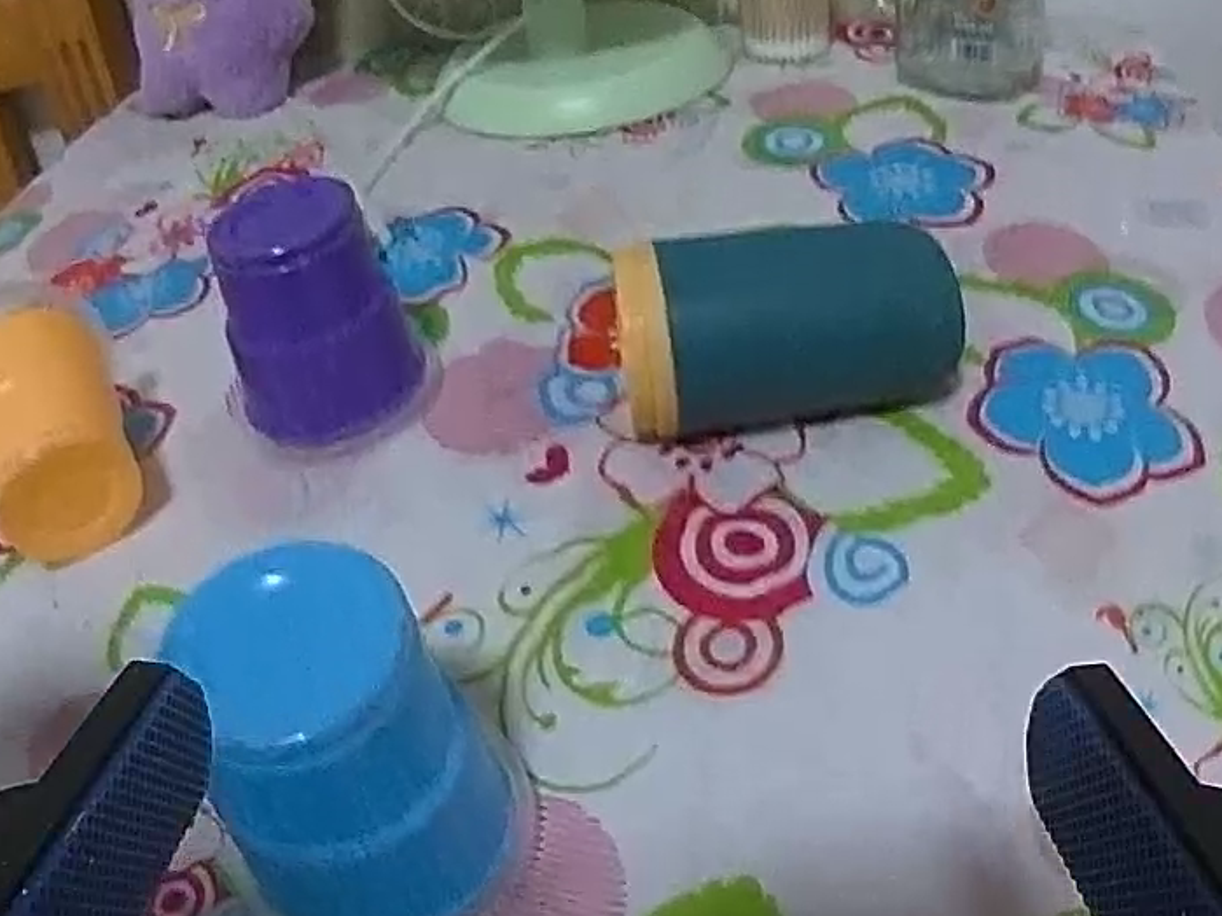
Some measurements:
(1) If someone who confuses left with right were asked to point at the object on the right here, which would they point at, the orange cup at (27, 401) or the purple plastic cup at (319, 329)?
Solution: The orange cup.
(2) Mirror the photo across its vertical centre line. From the orange cup at (27, 401), which way is the blue cup at (357, 787) now, left or right?
Solution: Left.
(3) Raising the minimum range of a depth filter until one of the purple plastic cup at (319, 329) or the blue cup at (357, 787) is dropped, which goes first?
Solution: The blue cup.
(4) If the picture were flipped upside down, would the blue cup at (357, 787) be above the purple plastic cup at (319, 329)?
Solution: Yes.
